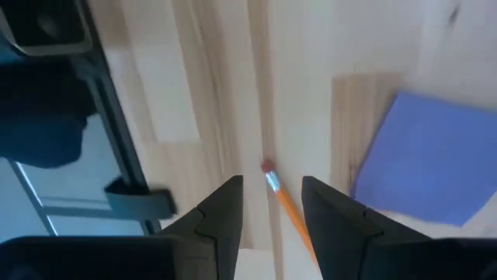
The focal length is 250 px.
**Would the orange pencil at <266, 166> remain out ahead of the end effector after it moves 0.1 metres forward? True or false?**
False.

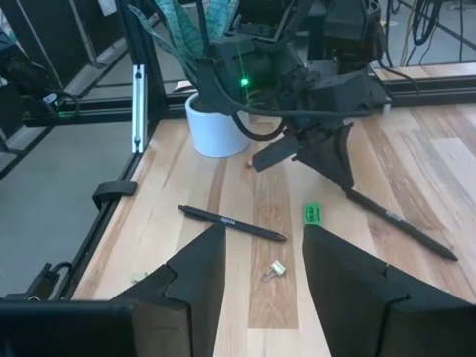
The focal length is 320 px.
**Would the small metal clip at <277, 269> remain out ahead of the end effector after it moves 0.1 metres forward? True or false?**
True.

